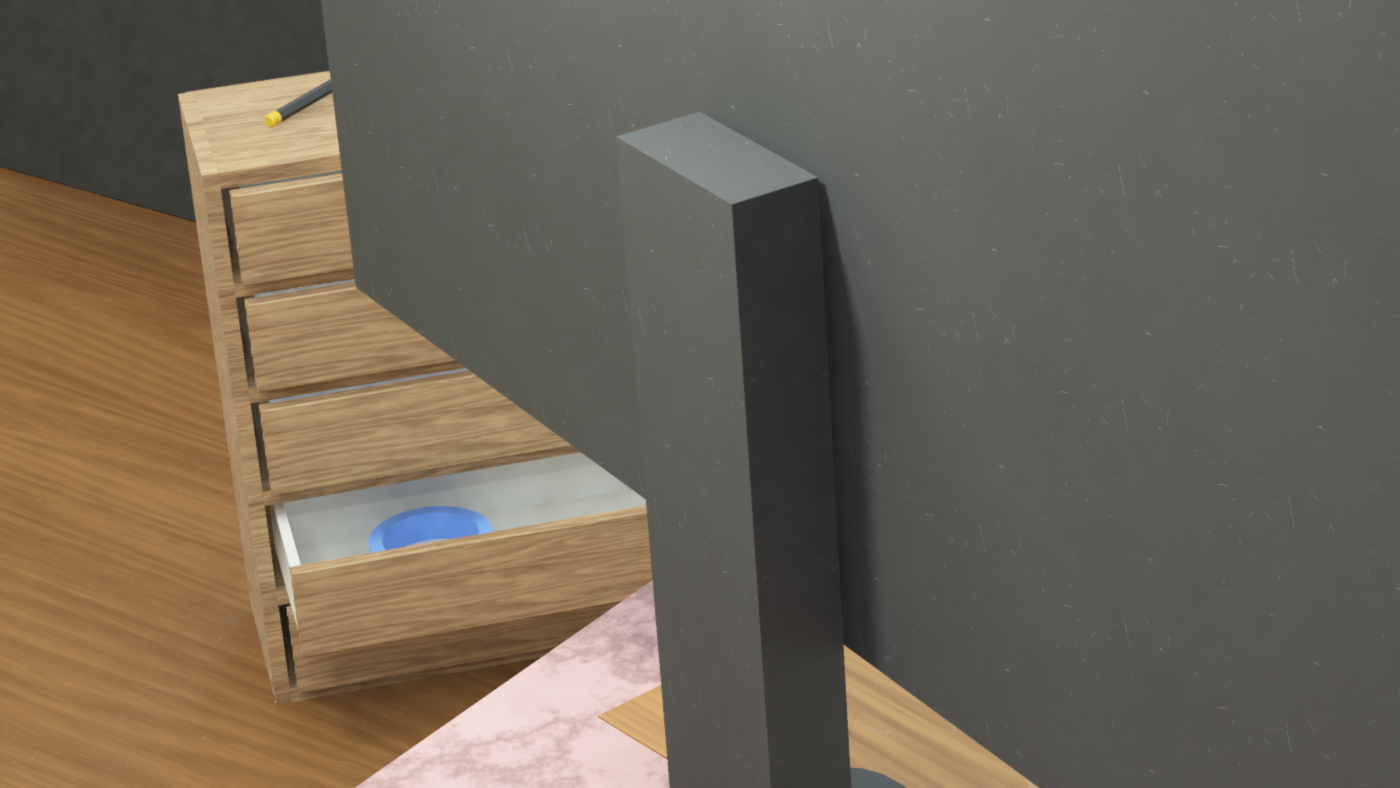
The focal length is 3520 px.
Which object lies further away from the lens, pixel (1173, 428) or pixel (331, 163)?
pixel (331, 163)
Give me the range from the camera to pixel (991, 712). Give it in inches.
roughly 34.1 inches
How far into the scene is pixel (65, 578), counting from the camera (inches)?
roughly 117.1 inches
